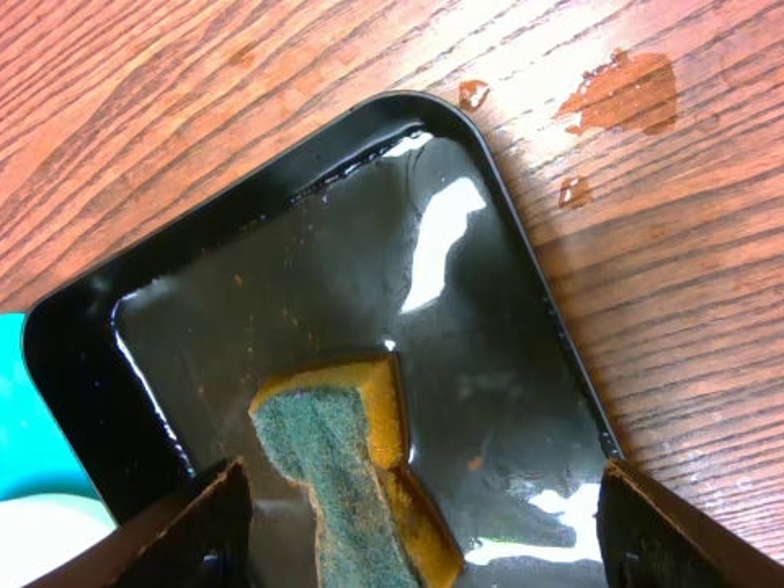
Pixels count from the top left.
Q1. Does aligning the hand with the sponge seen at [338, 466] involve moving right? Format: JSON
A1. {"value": false}

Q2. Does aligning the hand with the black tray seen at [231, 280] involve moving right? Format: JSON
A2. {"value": false}

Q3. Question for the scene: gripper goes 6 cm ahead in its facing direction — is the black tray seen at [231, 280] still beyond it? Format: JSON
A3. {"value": true}

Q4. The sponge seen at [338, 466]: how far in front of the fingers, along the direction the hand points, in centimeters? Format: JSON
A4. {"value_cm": 6.9}

